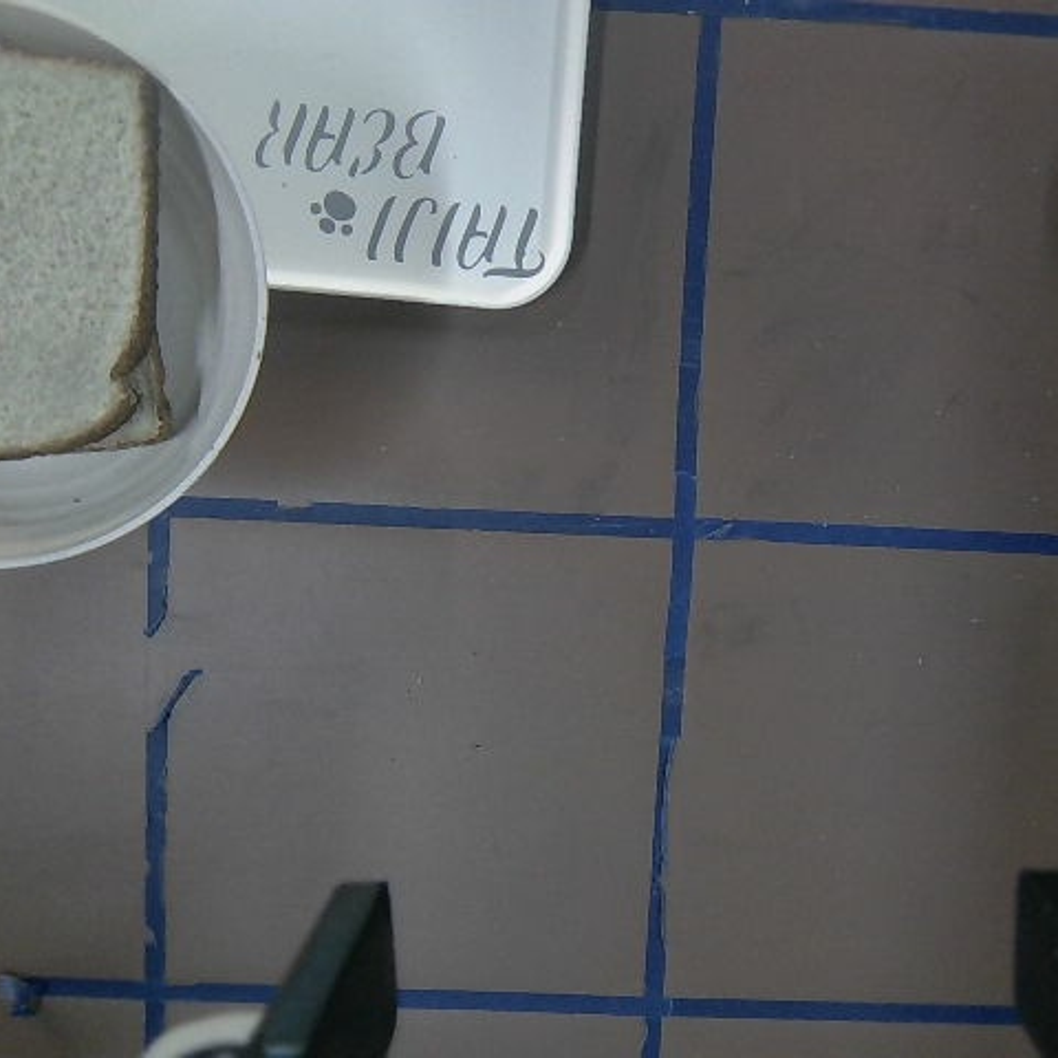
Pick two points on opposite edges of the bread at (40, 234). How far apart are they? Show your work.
Real span ≈ 11.4 cm
Opposite edges: (40, 58), (40, 452)
Span in pixels = 452 - 58 = 394 px
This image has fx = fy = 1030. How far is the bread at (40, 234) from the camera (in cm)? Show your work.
Distance = focal length × real span / span in pixels = 1030 × 11.4 / 394 = 29.8 cm
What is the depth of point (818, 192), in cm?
47.1
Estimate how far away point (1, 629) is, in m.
0.476
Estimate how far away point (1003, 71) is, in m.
0.468
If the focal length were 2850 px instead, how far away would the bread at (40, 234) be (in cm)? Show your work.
Distance = focal length × real span / span in pixels = 2850 × 11.4 / 394 = 82.5 cm
